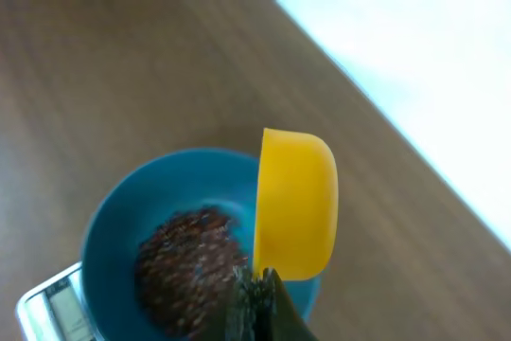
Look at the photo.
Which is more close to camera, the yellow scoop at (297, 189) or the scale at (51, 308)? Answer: The yellow scoop.
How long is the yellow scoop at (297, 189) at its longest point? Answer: 5.6 cm.
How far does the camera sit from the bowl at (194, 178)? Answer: 27.8 cm.
